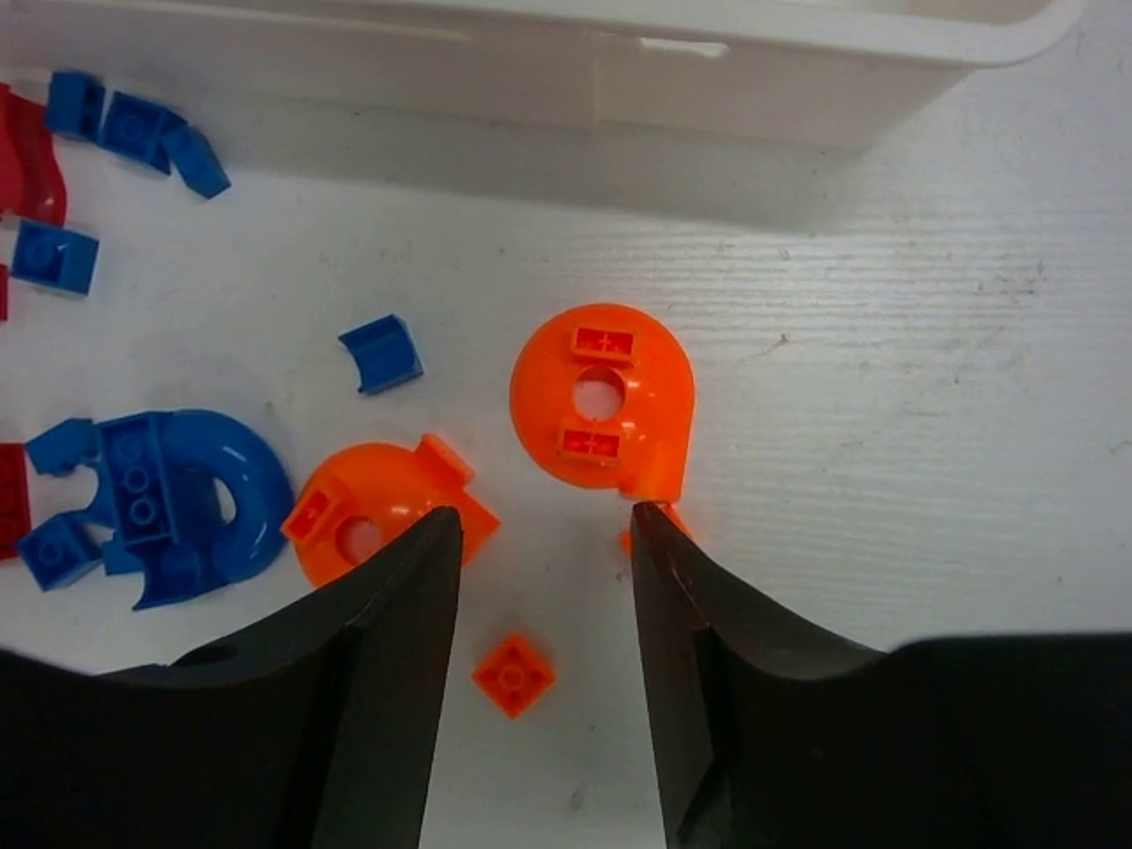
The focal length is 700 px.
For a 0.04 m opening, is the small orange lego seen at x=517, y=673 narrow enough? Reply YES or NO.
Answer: YES
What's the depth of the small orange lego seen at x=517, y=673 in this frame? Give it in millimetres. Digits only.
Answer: 181
